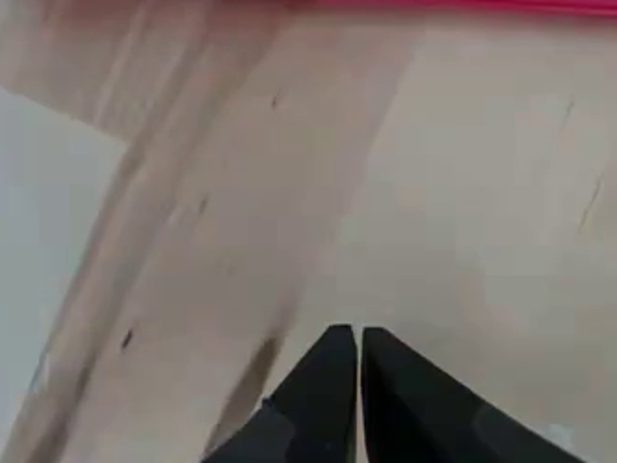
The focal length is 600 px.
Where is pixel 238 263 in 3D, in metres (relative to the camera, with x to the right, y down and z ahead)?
(-0.014, 0.006, 0.122)

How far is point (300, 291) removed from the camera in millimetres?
122

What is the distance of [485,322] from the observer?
0.393 ft

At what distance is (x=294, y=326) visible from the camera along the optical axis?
12.2 centimetres

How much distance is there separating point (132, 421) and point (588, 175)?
104mm

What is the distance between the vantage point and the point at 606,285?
0.118 metres

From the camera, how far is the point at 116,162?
0.402 feet

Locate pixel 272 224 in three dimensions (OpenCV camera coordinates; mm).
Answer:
(-7, -1, 121)

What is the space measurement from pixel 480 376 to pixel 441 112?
0.173 feet

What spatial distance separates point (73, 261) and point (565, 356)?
10.1cm

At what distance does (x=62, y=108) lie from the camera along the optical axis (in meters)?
0.122

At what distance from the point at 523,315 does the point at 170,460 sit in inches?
3.07

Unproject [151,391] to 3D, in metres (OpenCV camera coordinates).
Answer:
(-0.033, 0.033, 0.124)

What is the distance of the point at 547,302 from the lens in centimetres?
11.9

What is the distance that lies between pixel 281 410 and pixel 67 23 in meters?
0.092

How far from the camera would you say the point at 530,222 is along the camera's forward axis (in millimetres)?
119

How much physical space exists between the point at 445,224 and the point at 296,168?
0.103 feet

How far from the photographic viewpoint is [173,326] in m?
0.123
